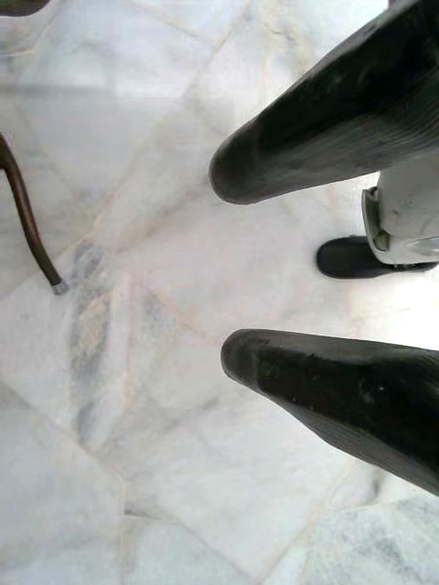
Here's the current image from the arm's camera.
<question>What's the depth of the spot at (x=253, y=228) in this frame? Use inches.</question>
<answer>Roughly 25.7 inches.</answer>
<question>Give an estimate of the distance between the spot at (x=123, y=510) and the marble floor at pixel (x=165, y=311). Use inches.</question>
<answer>Approximately 15.2 inches.</answer>
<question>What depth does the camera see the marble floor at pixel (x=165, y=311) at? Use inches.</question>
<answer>Approximately 26.5 inches.</answer>
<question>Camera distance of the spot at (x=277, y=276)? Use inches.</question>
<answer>The spot at (x=277, y=276) sits about 25.5 inches away.</answer>
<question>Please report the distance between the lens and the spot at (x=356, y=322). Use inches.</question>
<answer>Looks like 24.9 inches.</answer>
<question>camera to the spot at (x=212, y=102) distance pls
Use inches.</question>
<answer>Around 26.1 inches.</answer>
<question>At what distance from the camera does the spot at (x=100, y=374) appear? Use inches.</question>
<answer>It's about 27.2 inches away.</answer>
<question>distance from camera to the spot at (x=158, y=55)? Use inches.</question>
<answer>26.6 inches or so.</answer>
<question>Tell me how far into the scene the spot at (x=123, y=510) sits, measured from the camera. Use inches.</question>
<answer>Depth: 27.3 inches.</answer>
